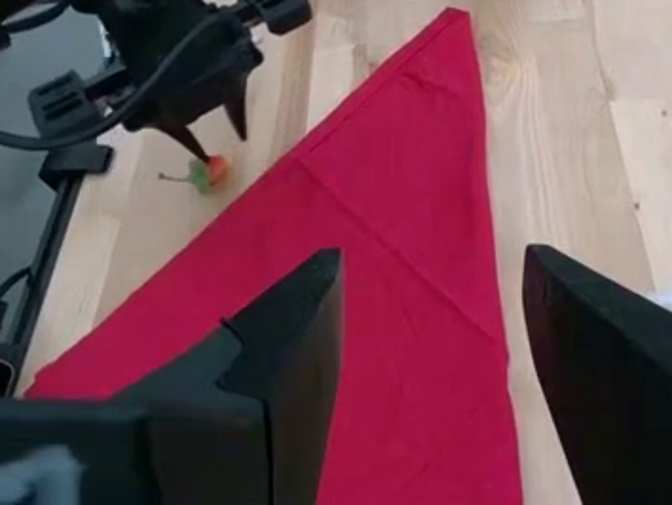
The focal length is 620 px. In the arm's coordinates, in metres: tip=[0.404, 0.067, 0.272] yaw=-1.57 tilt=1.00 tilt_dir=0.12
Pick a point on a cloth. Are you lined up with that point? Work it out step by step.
Cloth: pixel (376, 190)
Where the gripper would land, going straight down: (482, 500)
Error right in the picture ~ -0.056 m
Error up in the picture ~ 0.200 m
Picture right, in the arm's axes = (cos(yaw), sin(yaw)) = (cos(-1.57), sin(-1.57)) = (0.001, -1.000)
Picture up, in the arm's axes = (-sin(yaw), cos(yaw)) = (1.000, 0.001)
Move = error right * picture right + error up * picture up = -0.056 * (0.001, -1.000) + 0.200 * (1.000, 0.001) = (0.200, 0.056) m
Target = tip + move = (0.404, 0.067) + (0.200, 0.056) = (0.604, 0.123) m
Distance to move = sqrt(0.200**2 + 0.056**2) = 0.208 m
Lined up (within 0.02 m)? 0.208 >= 0.02, so no
